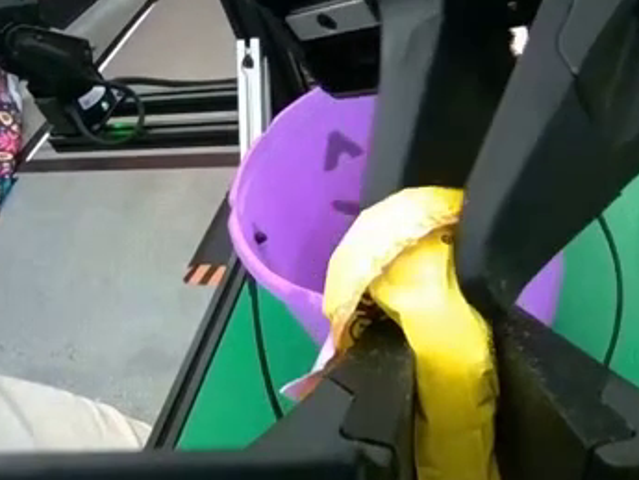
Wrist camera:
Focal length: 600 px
Question: Which is closer: the spot at pixel (591, 247), the spot at pixel (41, 391)?
Answer: spot at pixel (591, 247)

Question: What is the distance between the camera and the spot at pixel (106, 390)? (in millimetres)
Answer: 1507

Question: Checking: how far is the spot at pixel (10, 138) from my camera right now? (in millimetres)
Answer: 2456

Question: Estimate depth: the spot at pixel (397, 353). (in millimetres)
Answer: 82

Question: What's the distance to the spot at pixel (284, 202) from the camera position? (in millimetres)
Answer: 351

